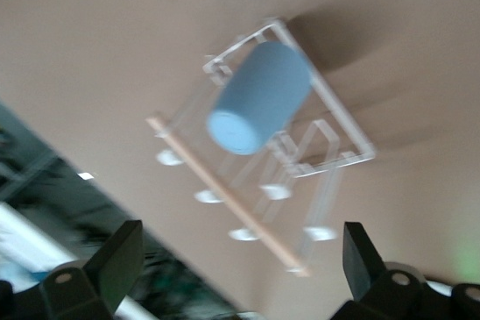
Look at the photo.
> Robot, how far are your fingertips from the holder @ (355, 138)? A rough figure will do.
13 in in a straight line.
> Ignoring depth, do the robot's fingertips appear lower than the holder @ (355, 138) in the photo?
Yes.
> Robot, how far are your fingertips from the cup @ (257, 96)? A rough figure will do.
6 in in a straight line.
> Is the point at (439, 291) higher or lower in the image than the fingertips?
In the image, the point at (439, 291) appears lower than the fingertips.
